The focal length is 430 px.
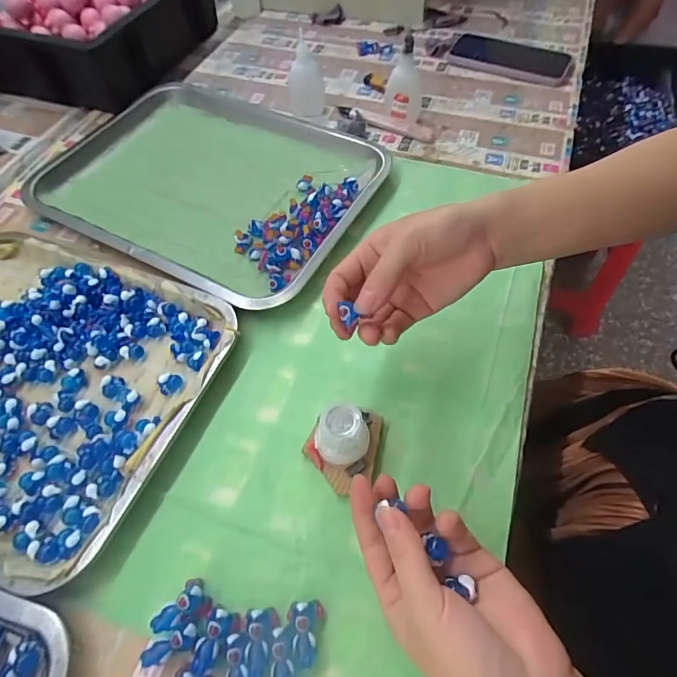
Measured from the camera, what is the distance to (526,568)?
0.32m

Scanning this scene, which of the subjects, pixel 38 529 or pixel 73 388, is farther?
pixel 73 388

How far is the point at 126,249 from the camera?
42.3 cm

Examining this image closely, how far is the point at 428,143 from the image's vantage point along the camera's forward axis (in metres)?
0.52

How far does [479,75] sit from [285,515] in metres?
0.62

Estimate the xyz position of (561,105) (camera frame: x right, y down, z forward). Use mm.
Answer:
(288, -301, 558)

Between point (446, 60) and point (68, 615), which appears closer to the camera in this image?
point (68, 615)

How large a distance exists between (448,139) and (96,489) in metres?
0.51

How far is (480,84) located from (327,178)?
282 millimetres

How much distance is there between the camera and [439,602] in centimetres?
20.2

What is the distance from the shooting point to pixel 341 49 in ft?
2.21

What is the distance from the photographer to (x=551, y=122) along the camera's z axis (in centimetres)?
54.1

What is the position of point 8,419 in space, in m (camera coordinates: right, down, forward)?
(-0.256, 0.063, 0.336)

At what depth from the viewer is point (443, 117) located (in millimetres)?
556

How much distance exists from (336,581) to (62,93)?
26.87 inches

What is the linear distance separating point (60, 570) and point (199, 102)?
0.55 metres

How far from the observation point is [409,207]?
481 millimetres

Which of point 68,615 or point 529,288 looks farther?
point 529,288

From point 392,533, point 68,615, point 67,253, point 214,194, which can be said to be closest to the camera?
point 392,533

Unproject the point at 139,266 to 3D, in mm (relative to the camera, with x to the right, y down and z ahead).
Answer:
(-188, -69, 410)

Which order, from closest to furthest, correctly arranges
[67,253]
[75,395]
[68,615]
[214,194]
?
1. [68,615]
2. [75,395]
3. [67,253]
4. [214,194]

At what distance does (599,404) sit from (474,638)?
29.7 cm

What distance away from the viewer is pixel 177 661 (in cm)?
25.7
